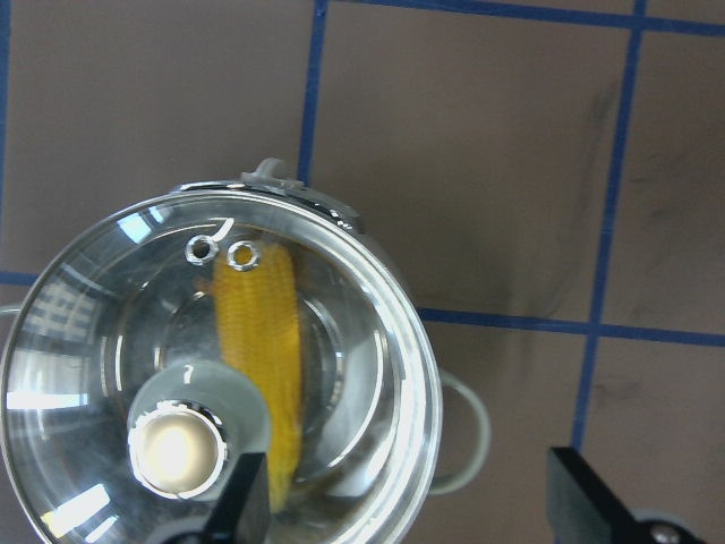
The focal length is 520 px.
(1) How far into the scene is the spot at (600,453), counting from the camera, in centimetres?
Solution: 42.6
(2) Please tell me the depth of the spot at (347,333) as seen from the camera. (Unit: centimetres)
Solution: 37.8
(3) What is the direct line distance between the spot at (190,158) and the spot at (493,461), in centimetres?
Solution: 34.3
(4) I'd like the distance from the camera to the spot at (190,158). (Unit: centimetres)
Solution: 40.8
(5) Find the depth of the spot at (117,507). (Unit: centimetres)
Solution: 31.7
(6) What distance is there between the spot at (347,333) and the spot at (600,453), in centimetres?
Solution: 23.5
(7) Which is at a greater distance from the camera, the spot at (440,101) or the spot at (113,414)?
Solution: spot at (440,101)
